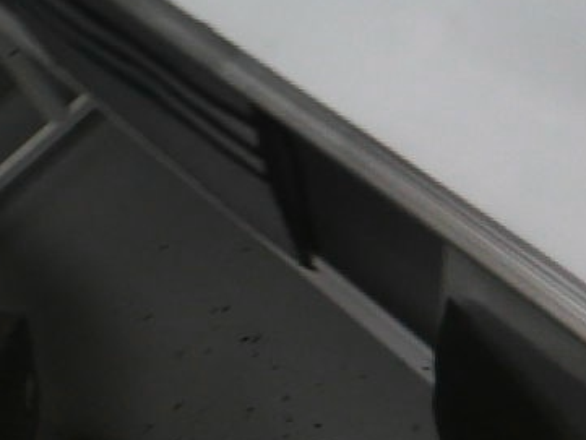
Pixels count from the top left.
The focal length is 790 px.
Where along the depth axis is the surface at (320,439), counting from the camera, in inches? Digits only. 44
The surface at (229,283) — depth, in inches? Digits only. 48
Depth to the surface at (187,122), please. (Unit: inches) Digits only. 24
